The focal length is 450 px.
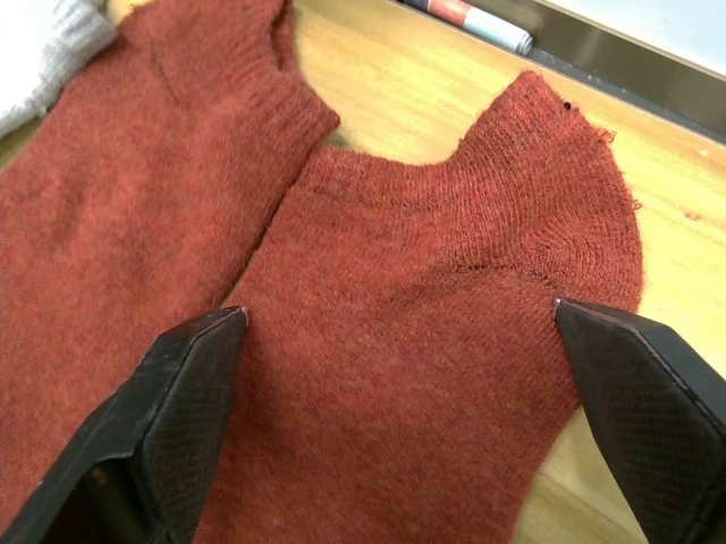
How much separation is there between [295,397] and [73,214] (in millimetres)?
77

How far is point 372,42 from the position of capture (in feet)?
0.464

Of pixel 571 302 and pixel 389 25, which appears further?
pixel 389 25

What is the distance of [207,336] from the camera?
0.077m

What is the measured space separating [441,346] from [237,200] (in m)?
0.061

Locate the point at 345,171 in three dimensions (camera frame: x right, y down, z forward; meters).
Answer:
(-0.005, -0.025, 0.111)

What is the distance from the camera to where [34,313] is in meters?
0.106

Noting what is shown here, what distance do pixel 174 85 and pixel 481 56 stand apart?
9.5 centimetres

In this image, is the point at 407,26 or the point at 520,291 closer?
the point at 520,291

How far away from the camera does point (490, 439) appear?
3.54 inches

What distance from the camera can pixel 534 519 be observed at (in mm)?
87

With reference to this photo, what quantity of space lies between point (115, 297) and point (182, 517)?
0.057m

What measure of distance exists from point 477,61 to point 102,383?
0.138 metres

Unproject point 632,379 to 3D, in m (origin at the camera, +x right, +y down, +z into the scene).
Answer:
(0.044, 0.018, 0.072)

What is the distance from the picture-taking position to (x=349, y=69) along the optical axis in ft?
0.445

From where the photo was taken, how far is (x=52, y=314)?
10.4cm

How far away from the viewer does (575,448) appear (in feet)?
0.291

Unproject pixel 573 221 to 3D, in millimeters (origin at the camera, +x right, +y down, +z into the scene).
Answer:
(49, -11, 102)

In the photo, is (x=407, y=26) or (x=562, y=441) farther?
(x=407, y=26)

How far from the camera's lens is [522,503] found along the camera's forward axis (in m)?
0.088

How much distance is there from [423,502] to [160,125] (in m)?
0.115
